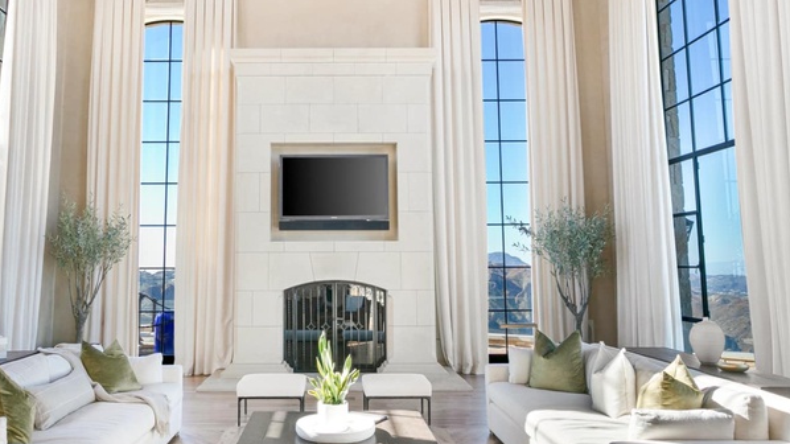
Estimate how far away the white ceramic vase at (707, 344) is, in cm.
391.8
